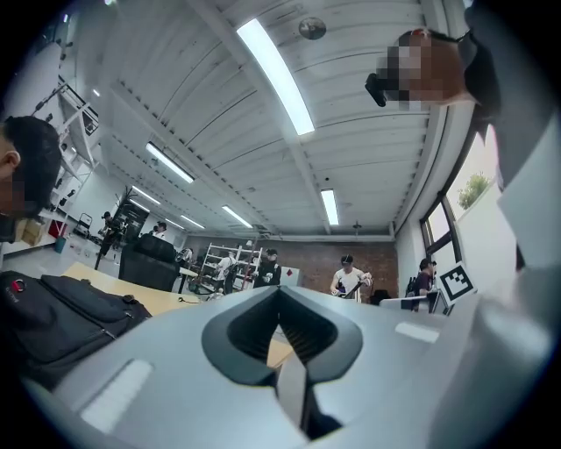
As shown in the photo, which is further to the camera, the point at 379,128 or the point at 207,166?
the point at 207,166

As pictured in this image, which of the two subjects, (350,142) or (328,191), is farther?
(328,191)

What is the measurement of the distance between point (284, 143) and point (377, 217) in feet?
8.76

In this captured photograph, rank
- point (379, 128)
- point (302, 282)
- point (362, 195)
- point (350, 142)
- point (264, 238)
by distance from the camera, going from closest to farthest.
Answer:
1. point (379, 128)
2. point (350, 142)
3. point (362, 195)
4. point (302, 282)
5. point (264, 238)

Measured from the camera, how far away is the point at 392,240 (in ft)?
9.07

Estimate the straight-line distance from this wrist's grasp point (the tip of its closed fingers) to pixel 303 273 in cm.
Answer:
387.8

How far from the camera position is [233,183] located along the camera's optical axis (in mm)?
2713

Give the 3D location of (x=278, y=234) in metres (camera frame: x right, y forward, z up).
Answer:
(-0.063, 4.481, -0.318)

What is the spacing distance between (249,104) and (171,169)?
262.2 cm

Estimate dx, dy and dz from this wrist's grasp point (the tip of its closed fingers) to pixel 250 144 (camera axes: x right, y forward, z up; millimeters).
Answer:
(-454, 1659, 1267)

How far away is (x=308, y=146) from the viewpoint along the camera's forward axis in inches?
64.79

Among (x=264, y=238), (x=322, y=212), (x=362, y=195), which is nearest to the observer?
(x=362, y=195)

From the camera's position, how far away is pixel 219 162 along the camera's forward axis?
2203 mm

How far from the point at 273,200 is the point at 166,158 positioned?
7.557 feet

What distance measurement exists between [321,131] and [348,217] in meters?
2.21

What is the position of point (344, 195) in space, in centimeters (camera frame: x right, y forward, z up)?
(122.6, 235.7, 58.0)

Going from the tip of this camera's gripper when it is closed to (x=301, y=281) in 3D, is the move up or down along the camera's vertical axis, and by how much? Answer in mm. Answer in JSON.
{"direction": "down", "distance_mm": 1471}

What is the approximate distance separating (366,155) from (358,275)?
66.02 inches

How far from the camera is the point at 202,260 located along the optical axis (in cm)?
465.8

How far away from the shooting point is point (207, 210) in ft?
13.71

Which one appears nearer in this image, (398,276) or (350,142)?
(350,142)

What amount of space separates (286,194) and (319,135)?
1409 mm

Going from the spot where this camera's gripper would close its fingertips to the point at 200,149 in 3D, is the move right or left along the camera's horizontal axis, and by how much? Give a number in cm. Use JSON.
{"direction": "left", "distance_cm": 142.3}

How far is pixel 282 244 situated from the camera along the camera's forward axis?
14.524ft

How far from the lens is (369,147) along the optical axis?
1404 mm

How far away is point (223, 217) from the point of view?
448.7cm

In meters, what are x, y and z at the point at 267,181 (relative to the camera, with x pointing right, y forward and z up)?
(-0.241, 2.489, 0.845)
